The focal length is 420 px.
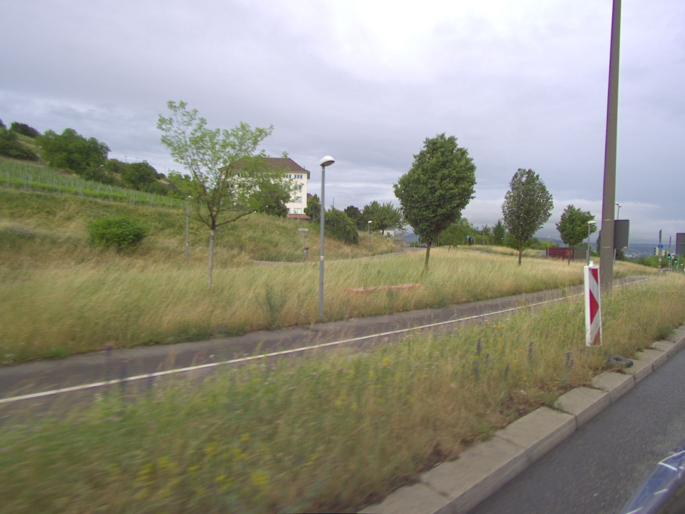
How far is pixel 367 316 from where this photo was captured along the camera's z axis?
11879 mm

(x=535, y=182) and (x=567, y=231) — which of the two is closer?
(x=535, y=182)

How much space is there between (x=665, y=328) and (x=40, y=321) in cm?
1099

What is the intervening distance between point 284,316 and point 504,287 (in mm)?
12017

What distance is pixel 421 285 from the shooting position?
1525 centimetres

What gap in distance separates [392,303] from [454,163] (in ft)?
33.3

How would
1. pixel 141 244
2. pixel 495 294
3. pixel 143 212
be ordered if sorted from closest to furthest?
pixel 495 294, pixel 141 244, pixel 143 212

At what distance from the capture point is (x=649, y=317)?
27.0 feet

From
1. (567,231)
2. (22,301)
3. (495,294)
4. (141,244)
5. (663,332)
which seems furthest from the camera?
(567,231)

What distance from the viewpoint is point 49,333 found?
7.24m

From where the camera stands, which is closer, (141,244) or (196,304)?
(196,304)

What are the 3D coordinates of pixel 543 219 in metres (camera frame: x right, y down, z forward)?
(14.26, -2.56, 30.64)

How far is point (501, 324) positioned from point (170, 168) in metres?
9.91

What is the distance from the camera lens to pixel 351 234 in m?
53.1

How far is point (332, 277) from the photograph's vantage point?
15.6m

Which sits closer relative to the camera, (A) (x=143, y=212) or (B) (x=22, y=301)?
(B) (x=22, y=301)

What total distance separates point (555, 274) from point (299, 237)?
945 inches

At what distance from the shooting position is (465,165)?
20.7 metres

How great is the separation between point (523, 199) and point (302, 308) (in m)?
24.7

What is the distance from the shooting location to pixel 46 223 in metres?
26.7

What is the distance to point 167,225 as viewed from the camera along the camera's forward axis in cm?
3361

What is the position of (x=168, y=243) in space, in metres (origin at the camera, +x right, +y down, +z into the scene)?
(-12.73, -0.99, 30.72)

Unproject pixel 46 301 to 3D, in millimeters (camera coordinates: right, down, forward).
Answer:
(-5623, 809, 7916)
